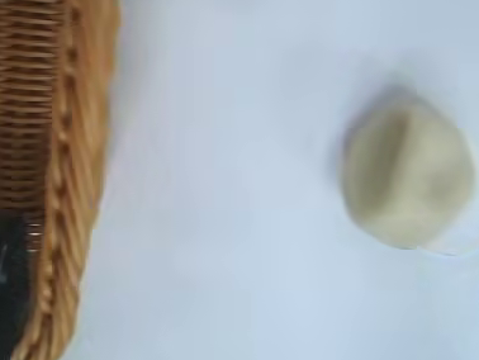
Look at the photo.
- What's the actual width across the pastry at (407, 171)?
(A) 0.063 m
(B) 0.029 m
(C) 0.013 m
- (A) 0.063 m
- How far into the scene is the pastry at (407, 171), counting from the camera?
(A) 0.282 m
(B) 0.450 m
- (A) 0.282 m
